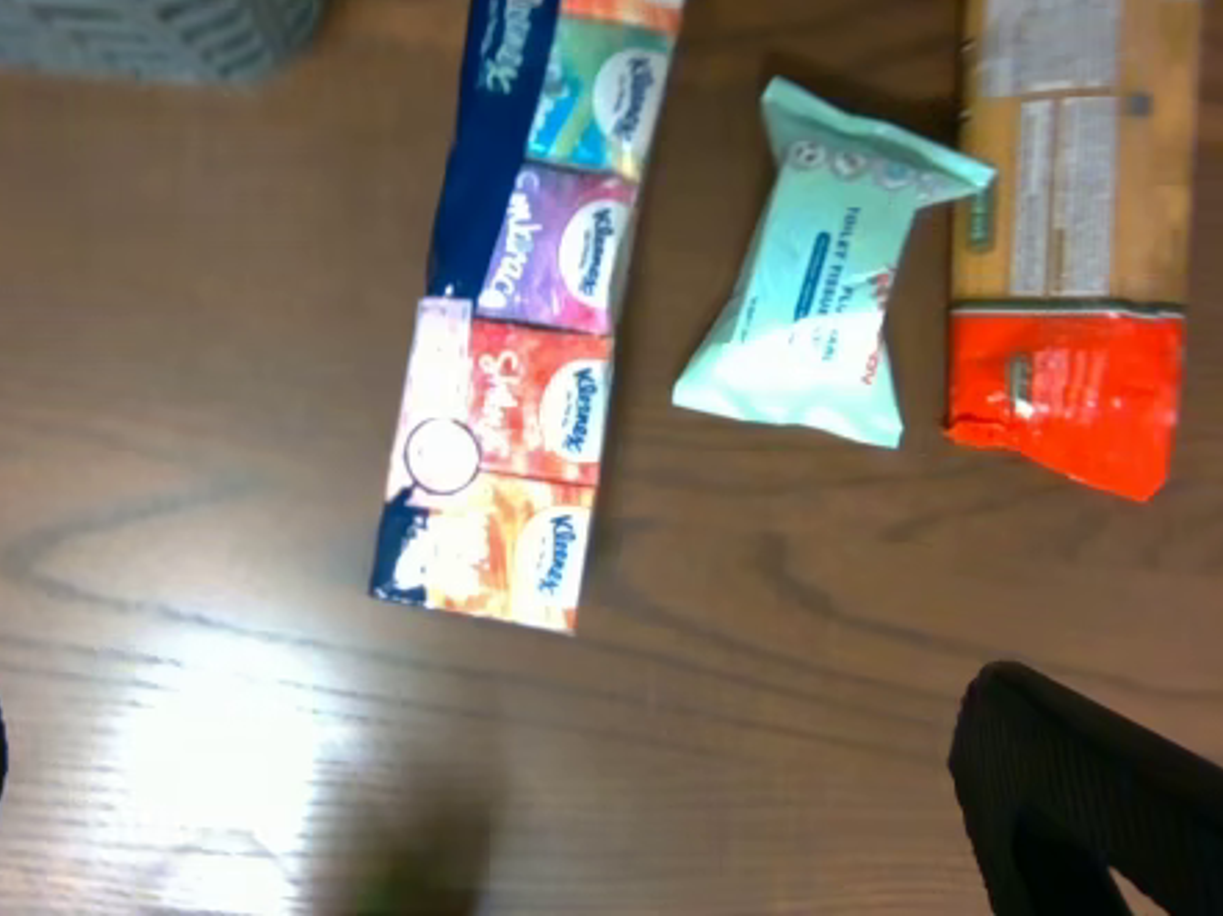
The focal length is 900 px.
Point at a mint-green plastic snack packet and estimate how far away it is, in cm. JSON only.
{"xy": [787, 366], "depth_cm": 33.6}
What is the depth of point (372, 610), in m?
0.375
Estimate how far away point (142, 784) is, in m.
0.378
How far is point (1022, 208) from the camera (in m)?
0.344
